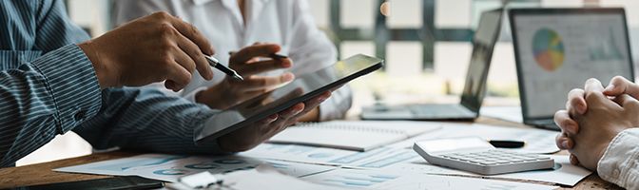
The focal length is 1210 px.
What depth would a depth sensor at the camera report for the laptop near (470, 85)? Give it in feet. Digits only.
6.8
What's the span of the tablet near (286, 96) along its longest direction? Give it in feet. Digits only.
0.8
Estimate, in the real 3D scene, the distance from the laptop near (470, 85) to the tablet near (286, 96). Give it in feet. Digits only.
2.2
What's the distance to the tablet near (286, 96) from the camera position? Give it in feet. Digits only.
4.9
